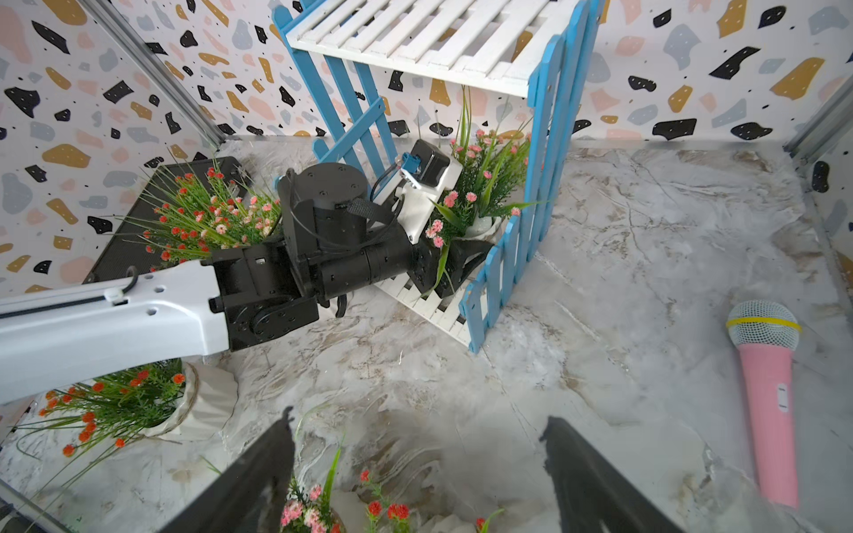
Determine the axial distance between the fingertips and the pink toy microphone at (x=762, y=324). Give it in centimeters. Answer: Close to 18.6 centimeters.
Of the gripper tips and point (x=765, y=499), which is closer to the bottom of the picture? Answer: Point (x=765, y=499) is nearer the bottom of the picture than the gripper tips.
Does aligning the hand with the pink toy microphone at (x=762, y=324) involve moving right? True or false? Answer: true
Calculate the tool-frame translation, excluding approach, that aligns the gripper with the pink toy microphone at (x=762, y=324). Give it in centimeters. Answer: Move 34.6 centimeters to the right and 9.9 centimeters down.
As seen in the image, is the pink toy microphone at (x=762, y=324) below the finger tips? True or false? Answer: False.
